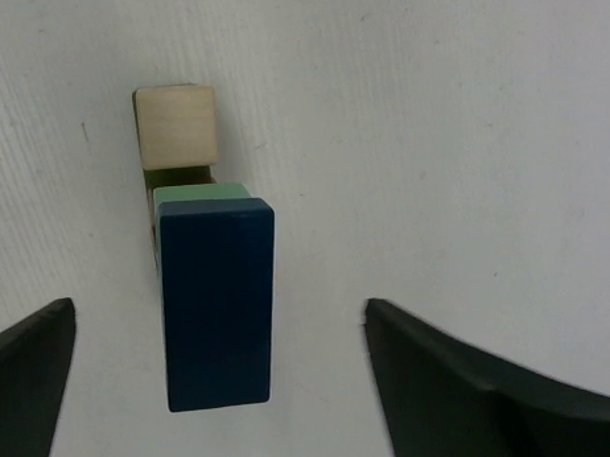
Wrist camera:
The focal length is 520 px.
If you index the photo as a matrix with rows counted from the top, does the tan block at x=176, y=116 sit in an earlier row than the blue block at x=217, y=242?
yes
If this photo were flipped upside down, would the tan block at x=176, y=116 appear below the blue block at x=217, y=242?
yes
